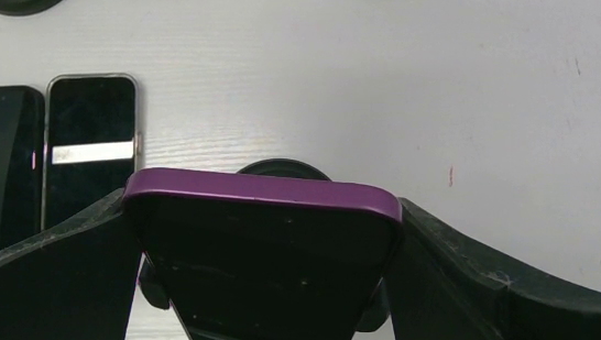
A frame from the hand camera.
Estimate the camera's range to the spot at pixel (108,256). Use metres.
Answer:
roughly 0.110m
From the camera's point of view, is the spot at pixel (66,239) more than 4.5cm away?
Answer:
yes
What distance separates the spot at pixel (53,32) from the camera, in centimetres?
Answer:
roughly 38.2cm
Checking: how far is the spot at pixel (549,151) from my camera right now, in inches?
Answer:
roughly 15.9in
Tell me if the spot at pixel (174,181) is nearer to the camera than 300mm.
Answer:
yes
